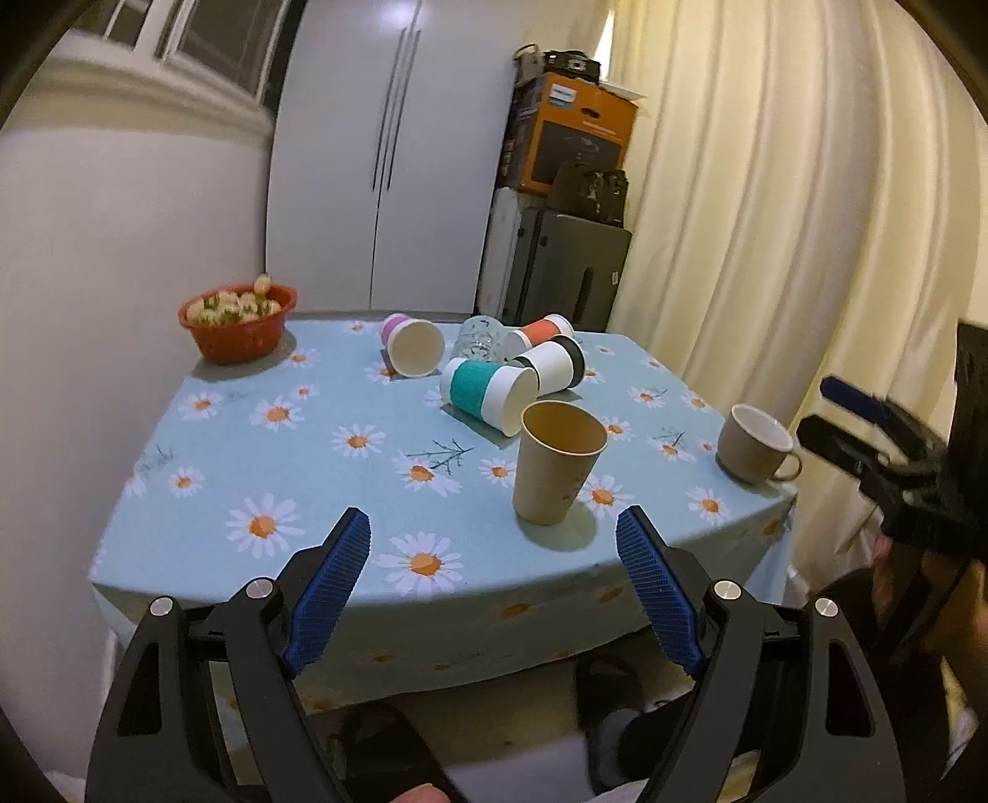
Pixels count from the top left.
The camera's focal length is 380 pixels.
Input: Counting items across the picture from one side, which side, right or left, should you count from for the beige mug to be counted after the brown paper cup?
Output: left
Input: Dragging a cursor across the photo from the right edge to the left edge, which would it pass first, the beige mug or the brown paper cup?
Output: the beige mug
